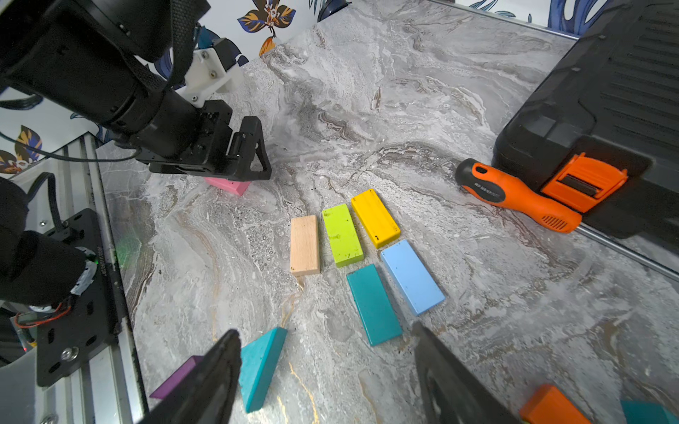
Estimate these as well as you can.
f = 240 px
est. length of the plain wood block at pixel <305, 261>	6.0 centimeters
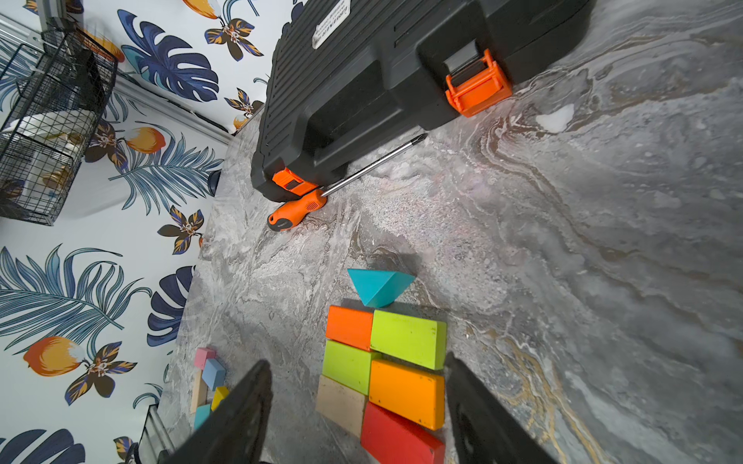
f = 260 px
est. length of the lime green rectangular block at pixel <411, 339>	6.2 centimeters
